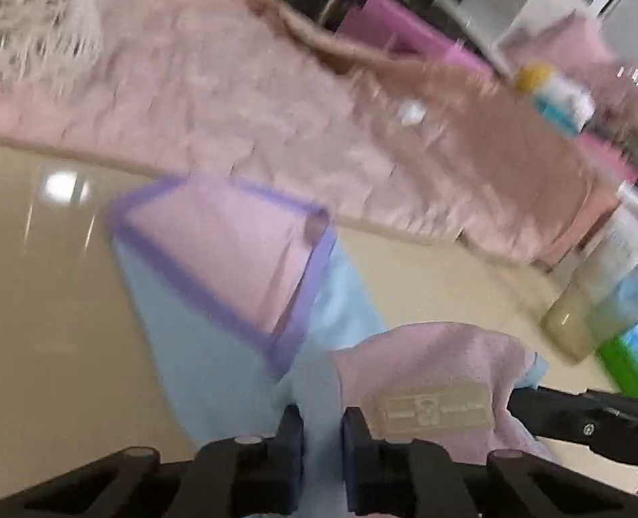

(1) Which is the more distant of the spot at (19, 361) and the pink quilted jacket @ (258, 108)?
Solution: pink quilted jacket @ (258, 108)
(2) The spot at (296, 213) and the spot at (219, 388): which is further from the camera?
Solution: spot at (296, 213)
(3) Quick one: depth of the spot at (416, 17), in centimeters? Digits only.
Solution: 77.9
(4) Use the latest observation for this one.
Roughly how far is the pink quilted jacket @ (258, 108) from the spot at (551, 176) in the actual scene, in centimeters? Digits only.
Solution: 34.1
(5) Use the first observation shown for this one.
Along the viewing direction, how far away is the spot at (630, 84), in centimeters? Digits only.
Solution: 60.2
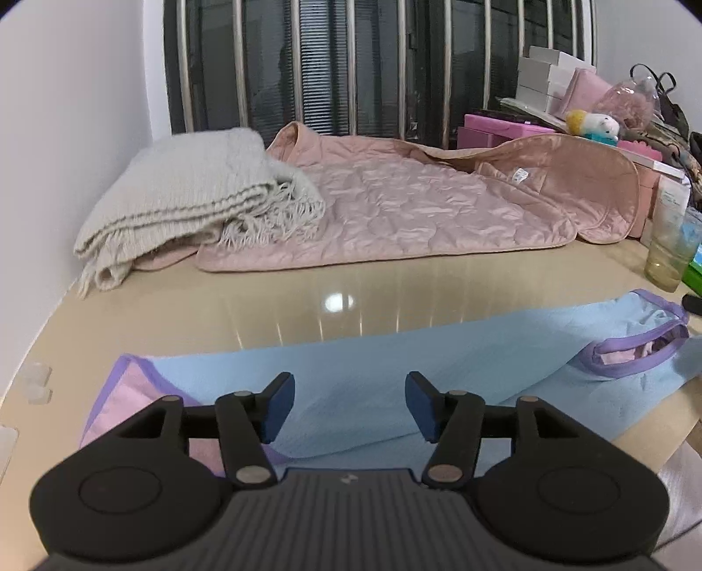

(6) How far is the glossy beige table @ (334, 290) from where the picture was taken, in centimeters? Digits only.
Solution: 30.4
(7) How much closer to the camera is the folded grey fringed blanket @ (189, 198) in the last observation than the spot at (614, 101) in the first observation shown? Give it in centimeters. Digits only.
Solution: 29.8
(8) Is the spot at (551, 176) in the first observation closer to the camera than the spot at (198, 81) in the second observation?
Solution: Yes
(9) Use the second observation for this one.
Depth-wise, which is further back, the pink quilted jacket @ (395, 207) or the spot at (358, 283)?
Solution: pink quilted jacket @ (395, 207)
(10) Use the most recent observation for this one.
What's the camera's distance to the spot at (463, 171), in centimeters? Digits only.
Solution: 63.3
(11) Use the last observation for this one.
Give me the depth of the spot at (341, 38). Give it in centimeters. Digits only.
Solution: 63.9
